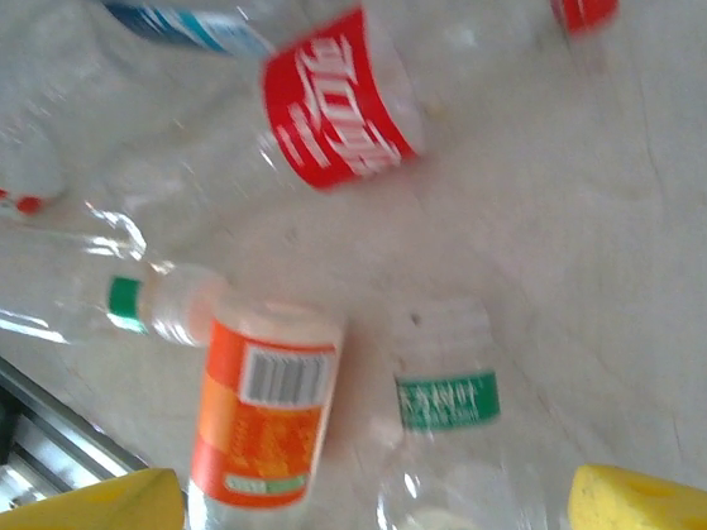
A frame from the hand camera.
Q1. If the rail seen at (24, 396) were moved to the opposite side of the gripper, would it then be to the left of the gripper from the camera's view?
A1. no

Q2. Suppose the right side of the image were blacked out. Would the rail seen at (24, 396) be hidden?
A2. no

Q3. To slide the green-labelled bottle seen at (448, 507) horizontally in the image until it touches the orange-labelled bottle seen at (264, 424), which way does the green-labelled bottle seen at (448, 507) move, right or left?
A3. left

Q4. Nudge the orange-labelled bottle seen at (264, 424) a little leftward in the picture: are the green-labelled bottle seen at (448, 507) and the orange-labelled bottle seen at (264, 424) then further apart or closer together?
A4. further apart

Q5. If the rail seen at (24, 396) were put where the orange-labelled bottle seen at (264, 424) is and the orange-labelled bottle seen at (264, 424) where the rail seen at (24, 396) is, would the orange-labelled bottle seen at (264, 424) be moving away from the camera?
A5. yes

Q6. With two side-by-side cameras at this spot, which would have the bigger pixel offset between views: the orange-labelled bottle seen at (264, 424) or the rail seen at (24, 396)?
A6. the orange-labelled bottle

